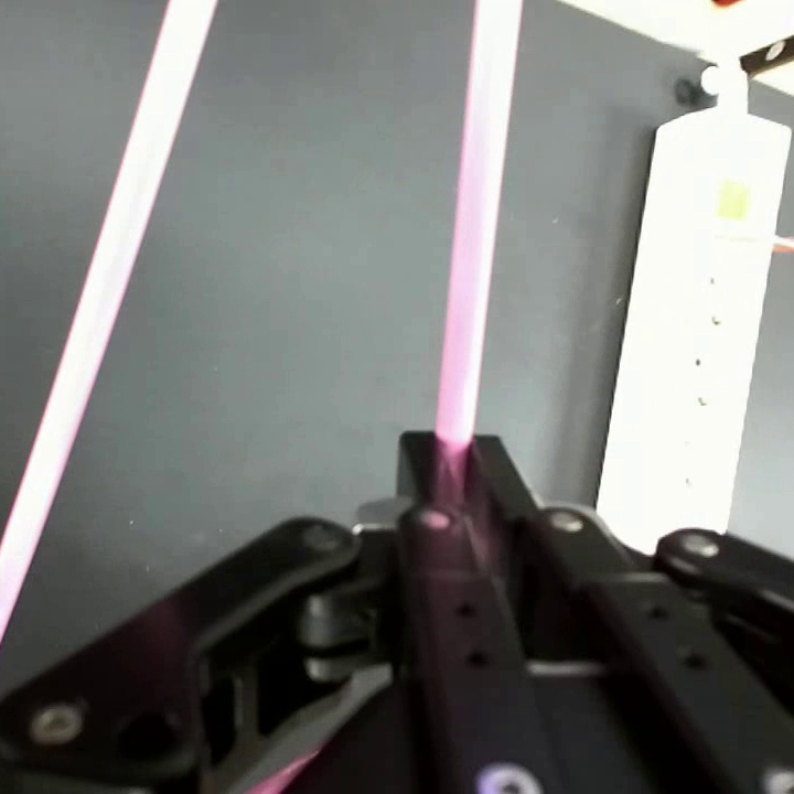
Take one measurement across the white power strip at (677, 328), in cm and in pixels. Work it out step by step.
Real span ≈ 6.4 cm
Edges: (627, 320), (755, 341)
Apparent span = √((755 - 627)² + (341 - 320)²) = 130 px
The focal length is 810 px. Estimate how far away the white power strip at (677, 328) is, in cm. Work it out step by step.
Depth = focal length × real span / apparent span = 810 × 6.4 / 130 = 39.9 cm
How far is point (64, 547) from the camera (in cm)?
34.1
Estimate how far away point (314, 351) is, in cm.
37.2
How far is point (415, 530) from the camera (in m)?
0.125
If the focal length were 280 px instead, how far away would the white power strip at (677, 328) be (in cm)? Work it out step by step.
Depth = focal length × real span / apparent span = 280 × 6.4 / 130 = 13.8 cm
